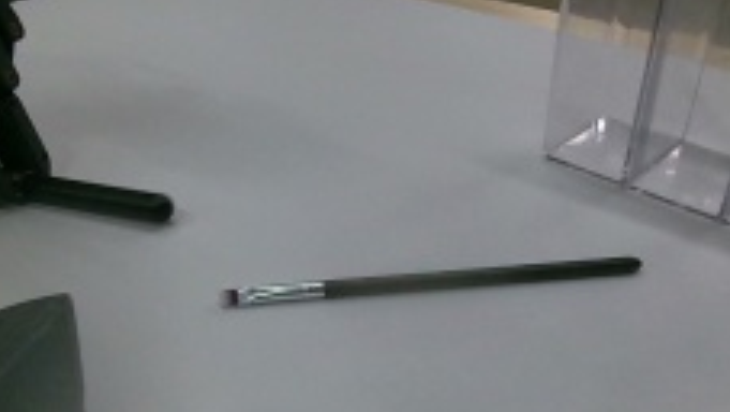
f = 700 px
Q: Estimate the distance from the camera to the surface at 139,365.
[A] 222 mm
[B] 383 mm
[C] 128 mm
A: [A] 222 mm
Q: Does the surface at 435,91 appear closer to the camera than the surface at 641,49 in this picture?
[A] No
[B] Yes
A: [A] No
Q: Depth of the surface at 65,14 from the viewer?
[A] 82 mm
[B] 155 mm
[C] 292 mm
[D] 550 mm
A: [D] 550 mm
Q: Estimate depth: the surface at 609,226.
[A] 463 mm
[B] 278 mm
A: [B] 278 mm
